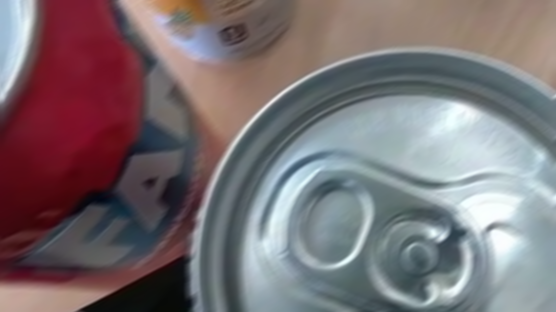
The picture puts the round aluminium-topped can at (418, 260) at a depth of 7.1 cm.
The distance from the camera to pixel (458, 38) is 19.7 cm.
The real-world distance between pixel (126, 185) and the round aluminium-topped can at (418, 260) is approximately 5.4 cm.
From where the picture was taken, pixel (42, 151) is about 7.6 cm away.
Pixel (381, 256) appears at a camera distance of 7.1 cm.
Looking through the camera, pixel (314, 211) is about 7.5 cm away.
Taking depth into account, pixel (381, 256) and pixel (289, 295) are 1.5 cm apart.
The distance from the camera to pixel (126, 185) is 9.4 cm.
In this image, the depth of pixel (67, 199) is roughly 8.3 cm.
